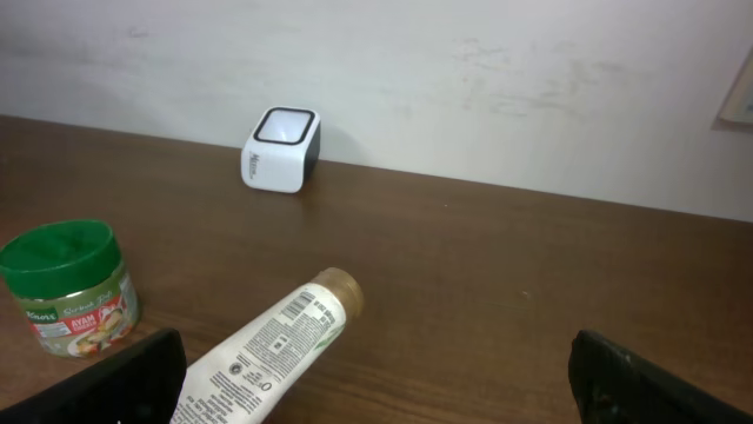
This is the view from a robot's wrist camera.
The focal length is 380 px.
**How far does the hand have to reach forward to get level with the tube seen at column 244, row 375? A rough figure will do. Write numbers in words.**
Four inches.

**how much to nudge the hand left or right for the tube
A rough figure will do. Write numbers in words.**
Left: three inches.

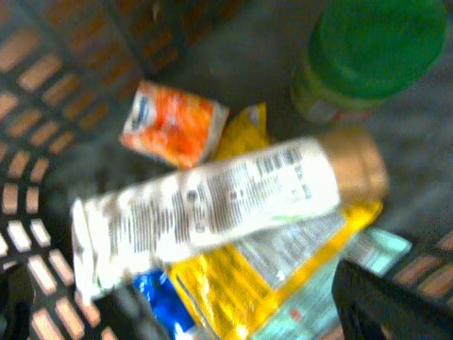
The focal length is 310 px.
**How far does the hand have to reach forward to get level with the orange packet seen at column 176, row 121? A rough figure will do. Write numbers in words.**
Six inches.

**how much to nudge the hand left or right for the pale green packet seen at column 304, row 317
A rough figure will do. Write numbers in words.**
Right: three inches.

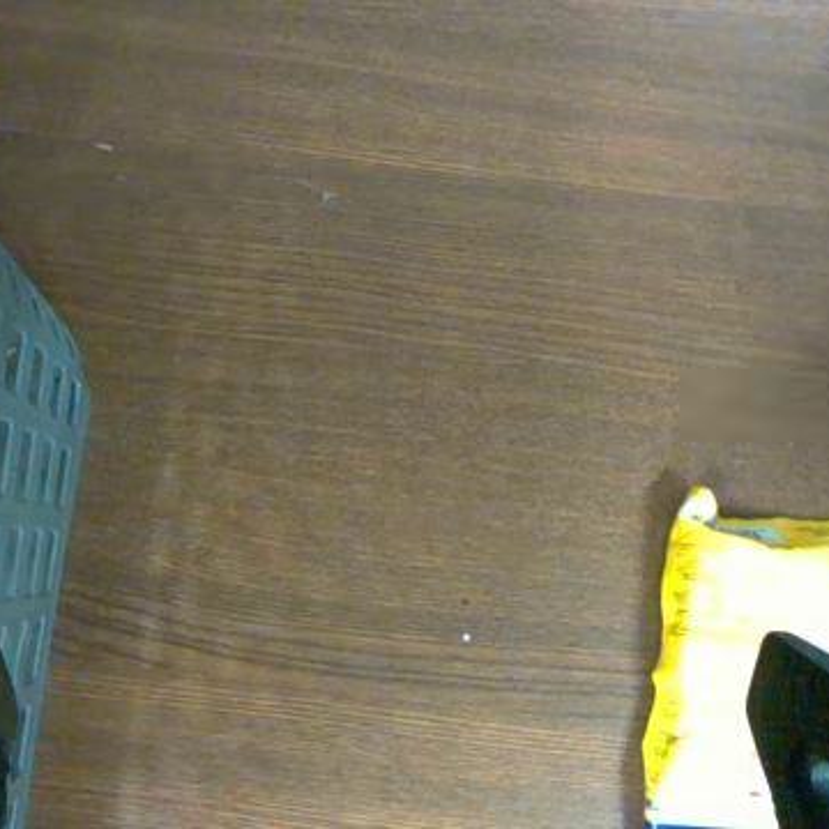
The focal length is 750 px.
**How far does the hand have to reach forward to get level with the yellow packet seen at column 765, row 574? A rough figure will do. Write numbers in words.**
Eight inches.

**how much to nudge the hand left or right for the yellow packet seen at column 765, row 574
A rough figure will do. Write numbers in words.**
Right: seven inches.

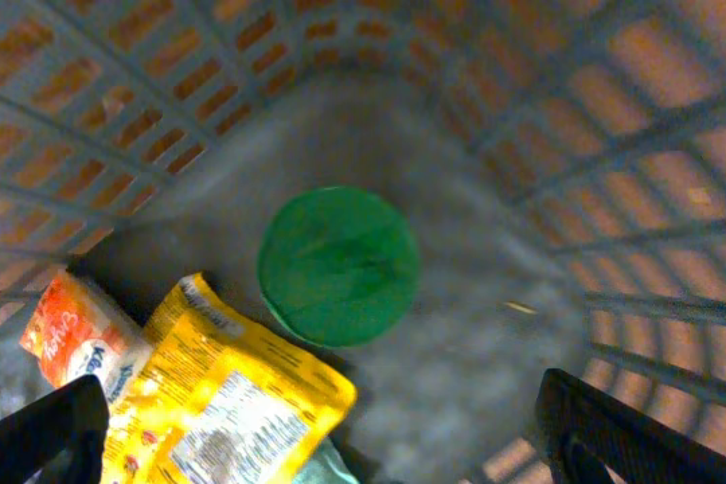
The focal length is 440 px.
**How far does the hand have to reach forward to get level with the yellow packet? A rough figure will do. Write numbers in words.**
Four inches.

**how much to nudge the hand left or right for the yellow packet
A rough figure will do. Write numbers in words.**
Left: two inches.

